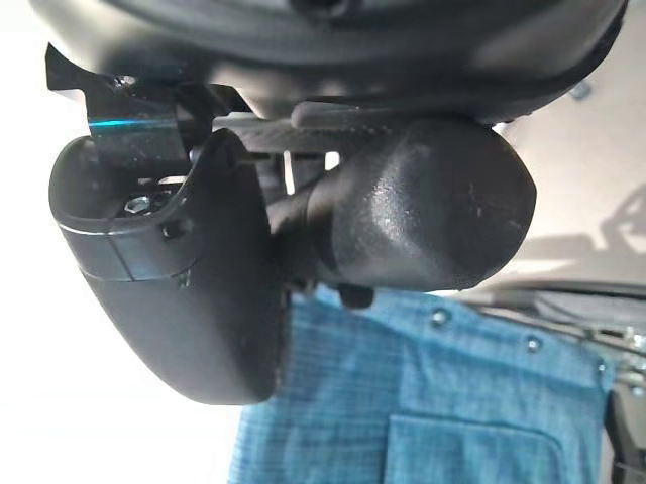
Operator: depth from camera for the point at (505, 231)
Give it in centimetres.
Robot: 6.2 centimetres
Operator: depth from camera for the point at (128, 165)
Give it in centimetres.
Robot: 5.6 centimetres
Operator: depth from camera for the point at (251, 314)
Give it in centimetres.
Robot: 7.3 centimetres
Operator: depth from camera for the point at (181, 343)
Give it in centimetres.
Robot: 6.8 centimetres
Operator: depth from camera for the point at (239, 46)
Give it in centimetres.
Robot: 4.2 centimetres
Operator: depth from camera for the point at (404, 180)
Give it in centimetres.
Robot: 5.6 centimetres
